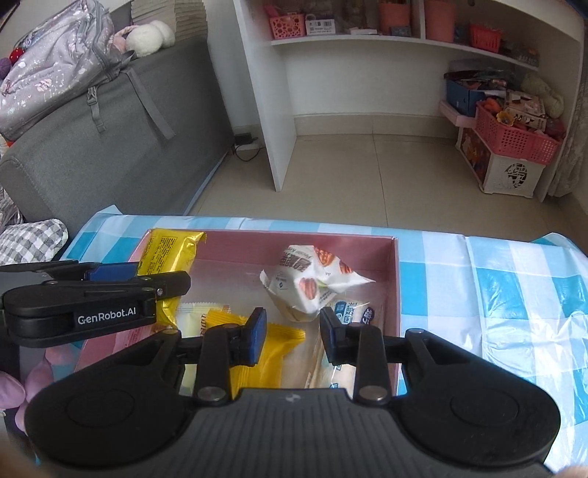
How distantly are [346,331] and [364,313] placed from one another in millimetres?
100

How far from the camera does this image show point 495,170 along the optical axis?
67.9 cm

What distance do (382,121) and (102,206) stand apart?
1049 mm

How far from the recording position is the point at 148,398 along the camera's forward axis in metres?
0.05

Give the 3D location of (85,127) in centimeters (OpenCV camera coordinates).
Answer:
(-41.1, -24.5, 38.8)

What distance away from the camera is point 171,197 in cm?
71.4

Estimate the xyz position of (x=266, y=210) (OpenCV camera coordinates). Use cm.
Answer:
(-7.4, -11.9, 82.9)

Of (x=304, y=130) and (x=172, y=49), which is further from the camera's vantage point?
(x=304, y=130)

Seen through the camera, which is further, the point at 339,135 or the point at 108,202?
the point at 339,135

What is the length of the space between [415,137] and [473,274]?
1003 mm

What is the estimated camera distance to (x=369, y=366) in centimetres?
6.9

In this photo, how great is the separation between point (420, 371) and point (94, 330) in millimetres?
135

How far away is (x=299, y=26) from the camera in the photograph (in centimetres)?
65.0

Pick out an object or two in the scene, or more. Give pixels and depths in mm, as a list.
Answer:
- grey sofa [92, 146]: 419 mm
- blue-checked tablecloth [495, 294]: 203 mm

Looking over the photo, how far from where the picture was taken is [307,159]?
3.244ft

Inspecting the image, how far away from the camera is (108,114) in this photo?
0.44 m

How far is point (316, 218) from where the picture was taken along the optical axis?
0.78m

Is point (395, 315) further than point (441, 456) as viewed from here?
Yes
